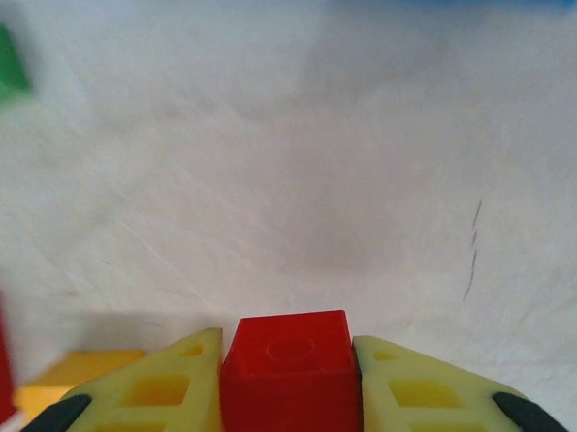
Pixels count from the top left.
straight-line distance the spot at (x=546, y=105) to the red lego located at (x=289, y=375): 16 cm
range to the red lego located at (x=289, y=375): 7 cm
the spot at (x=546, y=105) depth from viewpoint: 16 cm
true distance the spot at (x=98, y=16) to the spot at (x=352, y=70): 11 cm
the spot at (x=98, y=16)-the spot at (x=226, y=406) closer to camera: The spot at (x=226, y=406)
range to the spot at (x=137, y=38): 16 cm
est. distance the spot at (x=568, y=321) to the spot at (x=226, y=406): 17 cm
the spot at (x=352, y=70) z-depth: 16 cm
